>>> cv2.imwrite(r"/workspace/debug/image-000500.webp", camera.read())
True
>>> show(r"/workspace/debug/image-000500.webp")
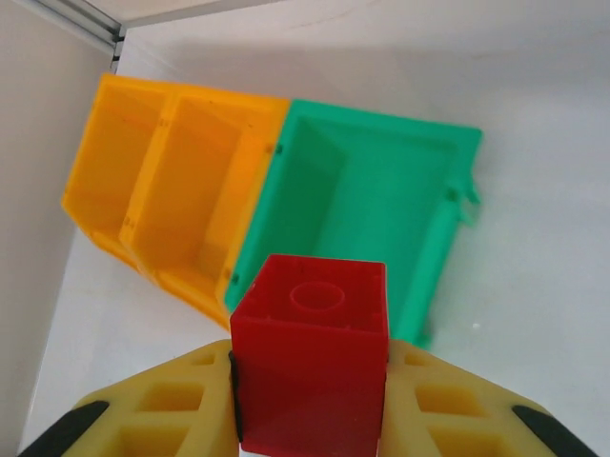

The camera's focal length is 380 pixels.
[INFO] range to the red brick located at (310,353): 2.8 inches
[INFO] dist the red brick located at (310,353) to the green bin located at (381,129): 6.6 inches
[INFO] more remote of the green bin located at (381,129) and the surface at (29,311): the surface at (29,311)
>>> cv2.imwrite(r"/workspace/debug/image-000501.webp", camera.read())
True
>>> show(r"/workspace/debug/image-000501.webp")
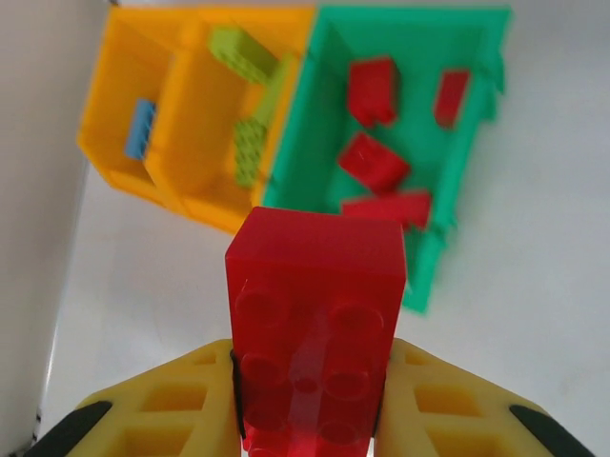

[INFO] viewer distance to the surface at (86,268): 19.0 inches
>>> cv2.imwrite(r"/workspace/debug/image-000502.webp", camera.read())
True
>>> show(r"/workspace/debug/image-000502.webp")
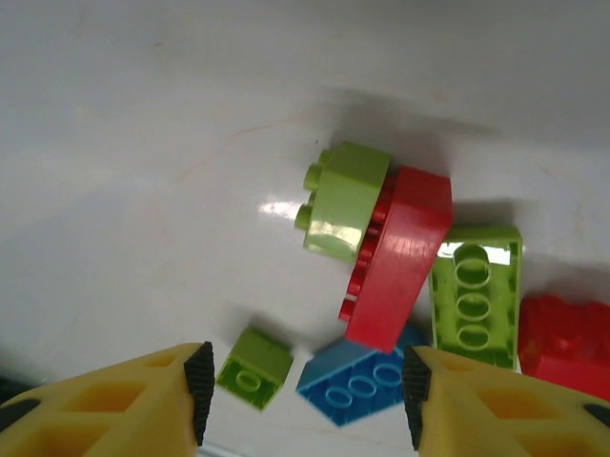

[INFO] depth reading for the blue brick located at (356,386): 6.9 inches
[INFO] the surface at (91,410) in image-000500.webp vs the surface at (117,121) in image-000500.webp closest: the surface at (91,410) in image-000500.webp
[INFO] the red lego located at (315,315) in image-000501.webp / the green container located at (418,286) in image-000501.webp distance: 6.9 inches
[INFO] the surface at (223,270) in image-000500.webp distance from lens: 9.9 inches
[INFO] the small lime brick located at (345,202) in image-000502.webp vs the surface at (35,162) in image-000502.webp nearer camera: the small lime brick located at (345,202) in image-000502.webp
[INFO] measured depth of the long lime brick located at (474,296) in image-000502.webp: 5.6 inches
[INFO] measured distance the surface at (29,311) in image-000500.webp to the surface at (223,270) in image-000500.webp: 18.2 inches
